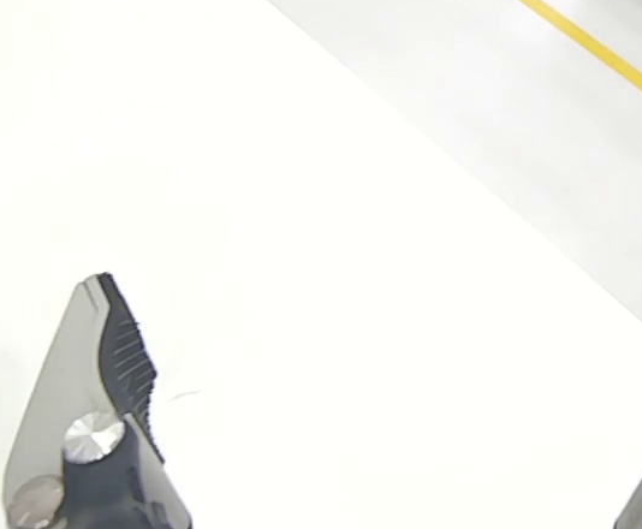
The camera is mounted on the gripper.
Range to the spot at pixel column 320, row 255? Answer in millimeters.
Close to 440 mm.

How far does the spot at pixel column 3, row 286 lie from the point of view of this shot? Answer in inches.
Roughly 15.7 in.

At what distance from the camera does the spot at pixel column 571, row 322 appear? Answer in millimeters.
That's 437 mm.

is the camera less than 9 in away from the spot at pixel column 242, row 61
no

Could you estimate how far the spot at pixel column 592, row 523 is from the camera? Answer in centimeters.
Roughly 36.0 cm.

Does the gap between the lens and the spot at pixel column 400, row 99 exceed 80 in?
no

